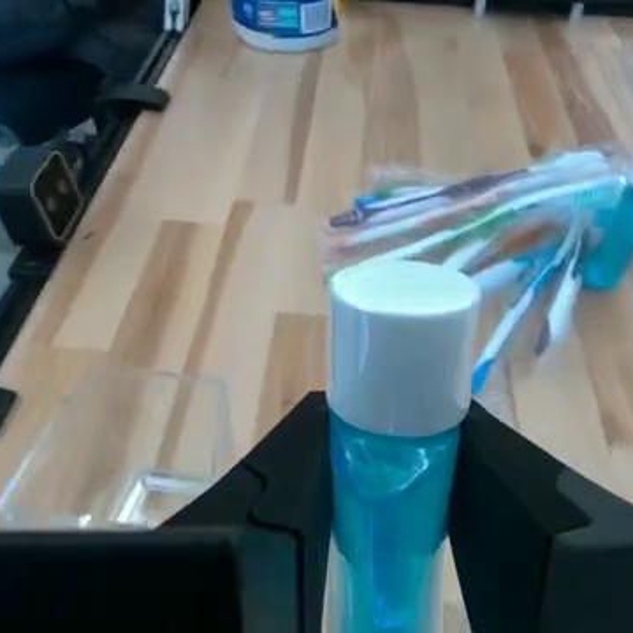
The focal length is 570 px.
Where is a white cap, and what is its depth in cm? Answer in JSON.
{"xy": [403, 334], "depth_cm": 7.9}
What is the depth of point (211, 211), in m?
0.40
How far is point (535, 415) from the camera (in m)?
0.30
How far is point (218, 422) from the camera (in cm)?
28.7
